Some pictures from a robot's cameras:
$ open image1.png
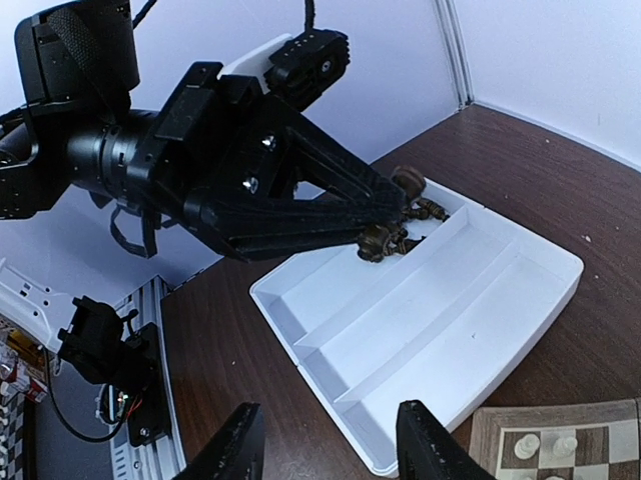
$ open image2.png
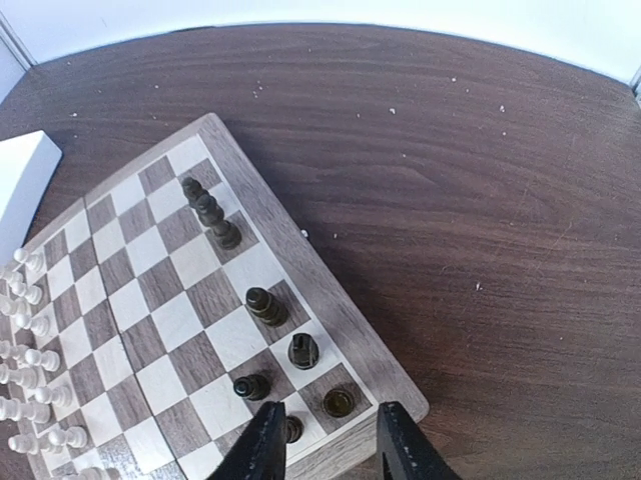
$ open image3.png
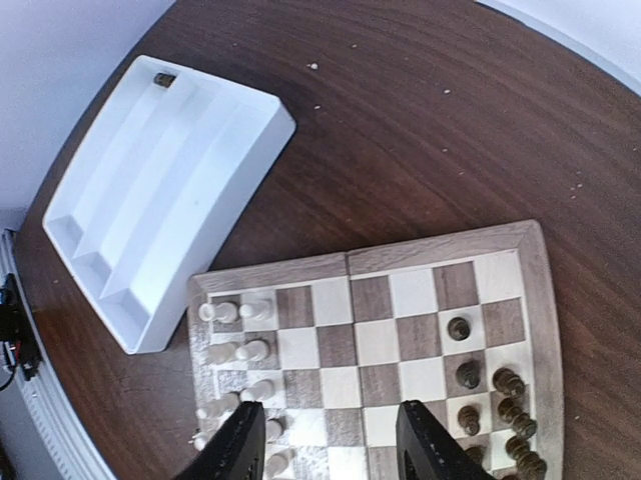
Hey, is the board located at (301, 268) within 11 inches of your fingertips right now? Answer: yes
